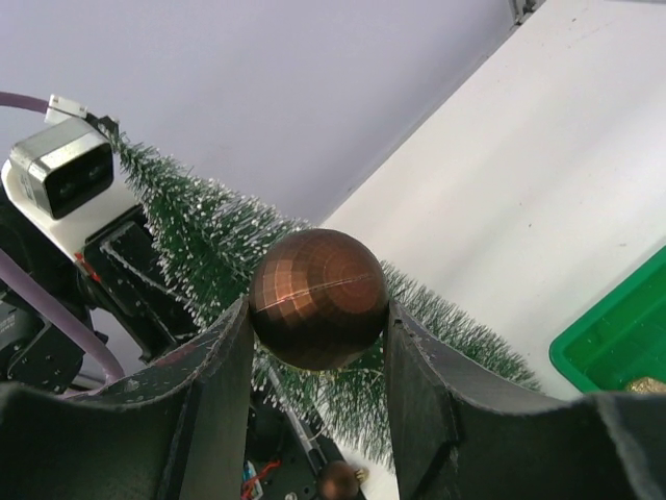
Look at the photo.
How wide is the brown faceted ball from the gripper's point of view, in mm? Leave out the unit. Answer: 46
